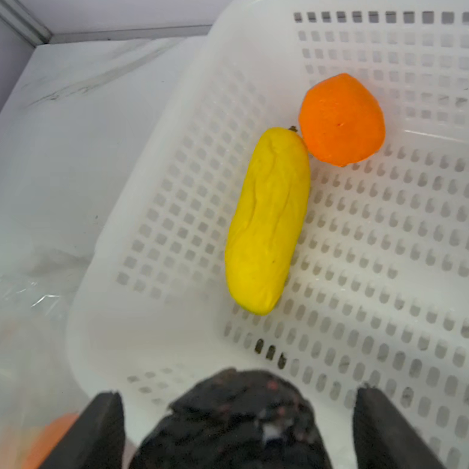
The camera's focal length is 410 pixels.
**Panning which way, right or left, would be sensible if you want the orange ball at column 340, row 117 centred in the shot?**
Right

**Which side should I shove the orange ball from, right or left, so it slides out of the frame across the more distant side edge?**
Right

